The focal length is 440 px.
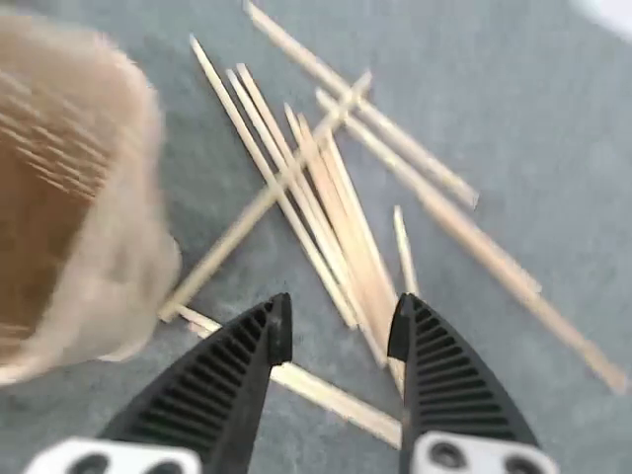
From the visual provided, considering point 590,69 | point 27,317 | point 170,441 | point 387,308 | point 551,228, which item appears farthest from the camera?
point 590,69

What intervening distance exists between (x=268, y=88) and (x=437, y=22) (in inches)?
6.19

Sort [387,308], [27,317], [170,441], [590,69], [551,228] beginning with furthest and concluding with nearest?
[590,69], [551,228], [387,308], [27,317], [170,441]

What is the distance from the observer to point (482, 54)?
358mm

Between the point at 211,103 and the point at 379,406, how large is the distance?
0.214 m

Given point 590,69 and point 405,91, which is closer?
point 405,91

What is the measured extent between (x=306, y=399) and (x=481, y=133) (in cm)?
22.7

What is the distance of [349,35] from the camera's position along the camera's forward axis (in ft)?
1.081

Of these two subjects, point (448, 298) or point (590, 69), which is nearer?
point (448, 298)

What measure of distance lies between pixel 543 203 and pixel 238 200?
22.3 centimetres

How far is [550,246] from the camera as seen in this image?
322mm

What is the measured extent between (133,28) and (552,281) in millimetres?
327

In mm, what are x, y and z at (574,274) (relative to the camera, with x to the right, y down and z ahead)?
(177, 26, 321)

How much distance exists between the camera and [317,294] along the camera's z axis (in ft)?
0.879

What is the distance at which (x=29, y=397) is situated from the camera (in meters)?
0.219

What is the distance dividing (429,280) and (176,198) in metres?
0.166

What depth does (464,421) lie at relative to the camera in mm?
85

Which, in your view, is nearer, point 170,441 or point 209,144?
point 170,441

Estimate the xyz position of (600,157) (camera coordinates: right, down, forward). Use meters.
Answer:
(0.220, -0.064, 0.358)

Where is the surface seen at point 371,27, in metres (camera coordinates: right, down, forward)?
(0.034, -0.159, 0.337)

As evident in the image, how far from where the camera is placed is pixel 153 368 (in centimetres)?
23.6

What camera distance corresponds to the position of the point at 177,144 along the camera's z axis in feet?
0.898

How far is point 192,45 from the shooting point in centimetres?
29.3
